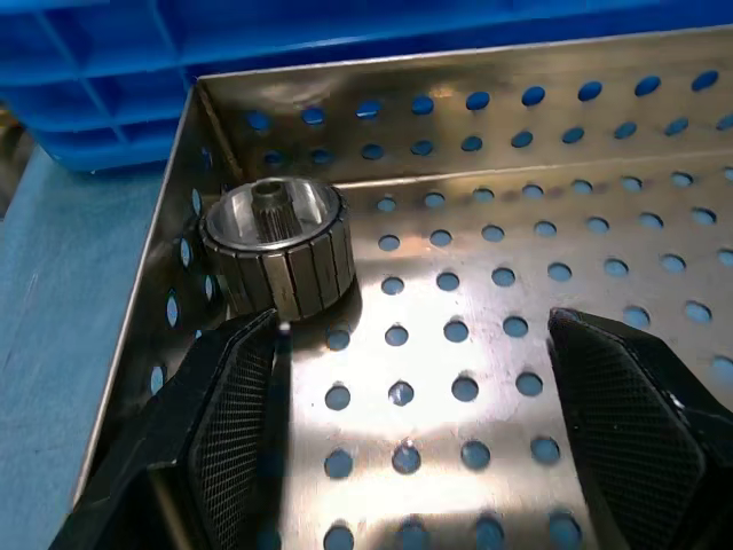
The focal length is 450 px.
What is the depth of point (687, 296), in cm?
11.3
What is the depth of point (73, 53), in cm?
11.4
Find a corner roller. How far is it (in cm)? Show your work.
Location: (280, 246)
Endpoints: (263, 179), (298, 320)
Size in pixels = √((298 - 263)² + (320 - 179)²) = 145 px
True size ≈ 3.3 cm
Distance = focal length × true size / size in pixels = 450 × 3.3 / 145 = 10.2 cm
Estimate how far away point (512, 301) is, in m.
0.115
